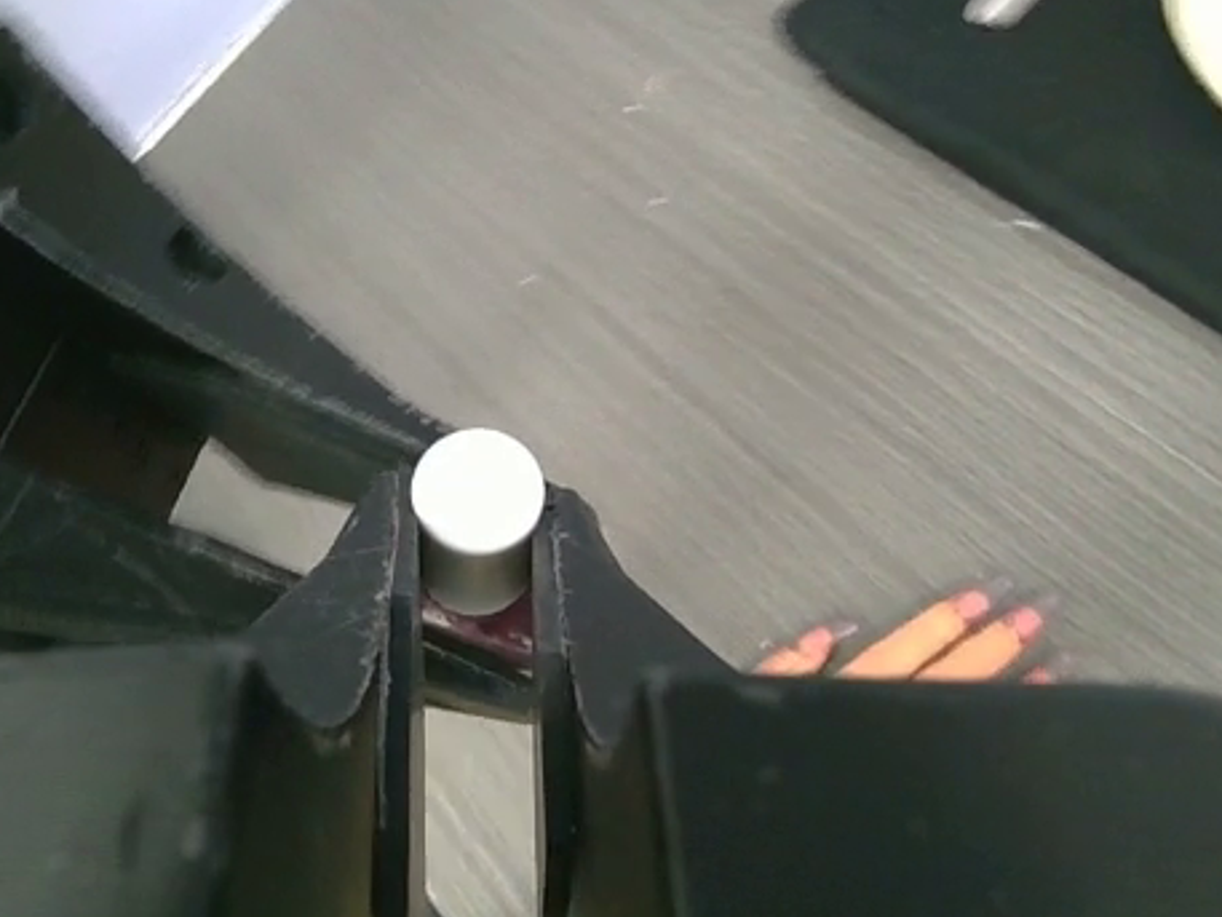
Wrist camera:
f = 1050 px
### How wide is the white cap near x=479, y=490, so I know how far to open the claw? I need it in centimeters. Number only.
1.4

